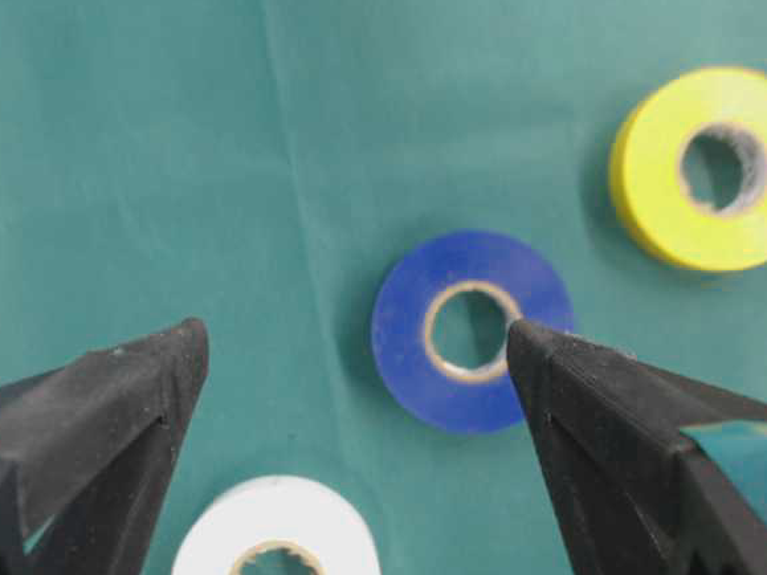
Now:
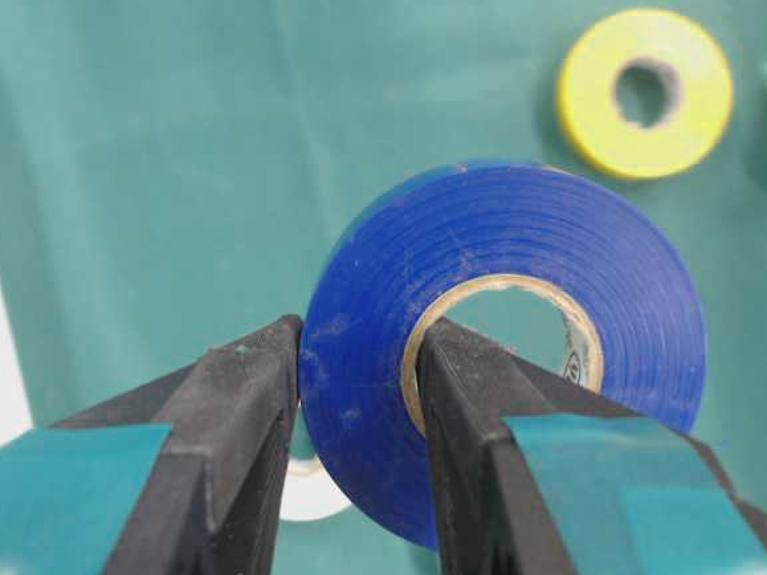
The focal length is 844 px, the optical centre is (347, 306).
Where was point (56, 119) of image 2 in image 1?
out of view
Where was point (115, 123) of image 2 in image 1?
[66, 185]
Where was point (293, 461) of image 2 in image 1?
out of view
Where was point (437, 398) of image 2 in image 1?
on the gripper
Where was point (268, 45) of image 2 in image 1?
[257, 96]
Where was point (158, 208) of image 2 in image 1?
[114, 291]
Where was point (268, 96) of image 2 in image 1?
[255, 157]
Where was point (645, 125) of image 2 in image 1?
[718, 207]
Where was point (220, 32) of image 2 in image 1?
[199, 78]
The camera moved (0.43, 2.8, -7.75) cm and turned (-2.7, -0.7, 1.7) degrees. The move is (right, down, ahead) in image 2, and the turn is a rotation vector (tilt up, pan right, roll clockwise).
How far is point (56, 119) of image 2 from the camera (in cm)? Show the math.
Match in image 1: out of view, so can't triangulate
Depth ≈ 40.1 cm
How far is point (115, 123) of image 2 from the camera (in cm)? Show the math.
Match in image 1: (66, 185)
Lens distortion: small
Without the rotation = (66, 185) rotated by (2.7, 0.7, -1.7) degrees = (71, 153)
Parallax in x = 71 - 115 = -44 px
Pixels from centre = 71 - 347 = -276 px
Depth = (focal length × move right - pixels from centre × move ahead) / parallax = (844 × 0.43 - (-276) × (-7.75)) / (-44) = (362.92 - 2139) / (-44) = -1776.08 / (-44) = 40.4 cm
